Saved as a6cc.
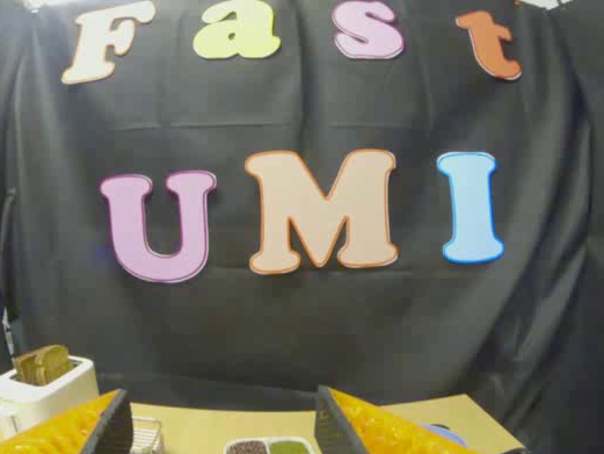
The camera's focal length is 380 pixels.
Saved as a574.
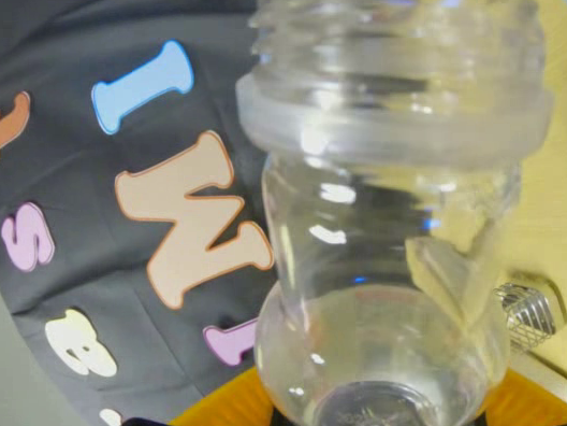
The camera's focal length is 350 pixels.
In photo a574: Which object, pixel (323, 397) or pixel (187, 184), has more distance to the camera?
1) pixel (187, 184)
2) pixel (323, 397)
1)
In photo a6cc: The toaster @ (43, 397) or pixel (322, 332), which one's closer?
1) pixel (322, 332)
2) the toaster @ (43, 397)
2)
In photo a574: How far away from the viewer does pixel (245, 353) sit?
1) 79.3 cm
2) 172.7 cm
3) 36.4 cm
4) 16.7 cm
1)
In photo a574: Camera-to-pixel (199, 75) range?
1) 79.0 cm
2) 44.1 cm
1)
